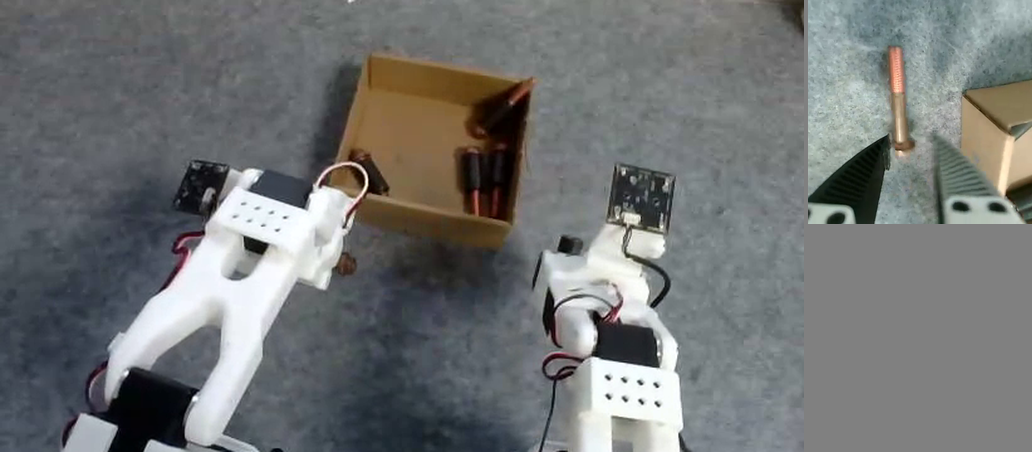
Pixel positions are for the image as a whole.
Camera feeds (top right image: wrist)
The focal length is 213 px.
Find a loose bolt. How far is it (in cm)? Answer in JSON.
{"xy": [899, 105], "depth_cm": 14.9}
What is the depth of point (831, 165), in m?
0.16
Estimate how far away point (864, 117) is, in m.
0.15
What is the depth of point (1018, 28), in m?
0.14
